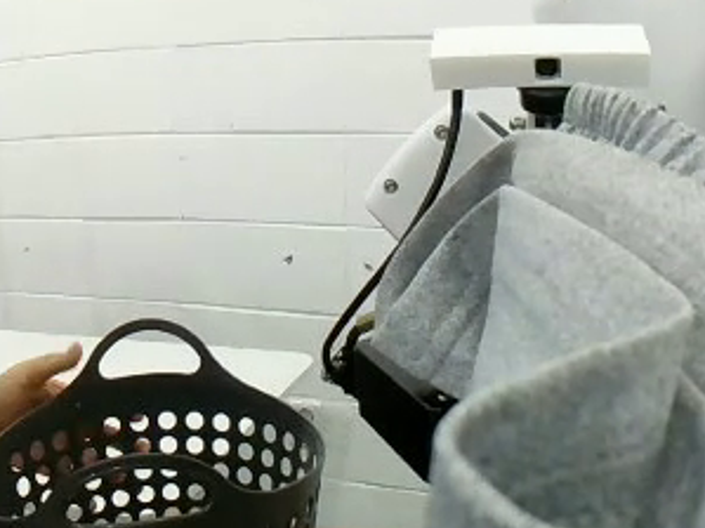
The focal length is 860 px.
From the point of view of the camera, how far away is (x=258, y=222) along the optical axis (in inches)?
74.22

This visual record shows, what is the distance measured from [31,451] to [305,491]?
0.725ft

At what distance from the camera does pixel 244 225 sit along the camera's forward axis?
74.55 inches

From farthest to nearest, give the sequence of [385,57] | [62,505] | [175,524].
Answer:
[385,57] > [62,505] > [175,524]

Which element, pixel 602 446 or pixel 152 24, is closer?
pixel 602 446

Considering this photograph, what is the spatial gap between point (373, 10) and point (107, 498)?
138.4 cm

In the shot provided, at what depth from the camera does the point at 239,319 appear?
192.0 centimetres

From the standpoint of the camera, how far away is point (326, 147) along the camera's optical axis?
1838mm

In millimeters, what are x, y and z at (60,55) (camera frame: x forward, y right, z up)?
(1944, -695, 518)

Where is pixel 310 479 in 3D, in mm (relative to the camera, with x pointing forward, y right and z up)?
(508, -26, -131)

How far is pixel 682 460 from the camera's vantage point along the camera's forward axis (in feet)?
0.260

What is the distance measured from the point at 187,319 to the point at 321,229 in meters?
0.384

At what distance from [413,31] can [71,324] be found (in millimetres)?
1068

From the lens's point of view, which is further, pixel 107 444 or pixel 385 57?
pixel 385 57

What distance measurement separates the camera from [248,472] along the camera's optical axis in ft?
2.117

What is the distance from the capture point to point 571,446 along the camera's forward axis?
0.077m

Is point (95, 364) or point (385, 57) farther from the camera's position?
point (385, 57)

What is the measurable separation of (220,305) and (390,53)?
678 mm

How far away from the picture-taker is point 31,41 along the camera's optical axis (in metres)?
1.955

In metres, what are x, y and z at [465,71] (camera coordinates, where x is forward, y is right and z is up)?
(0.278, 0.037, 0.064)

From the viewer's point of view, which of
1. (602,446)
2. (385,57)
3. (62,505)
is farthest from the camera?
(385,57)

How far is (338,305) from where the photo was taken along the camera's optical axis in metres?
1.860

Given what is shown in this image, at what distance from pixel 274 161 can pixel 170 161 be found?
24.8 cm
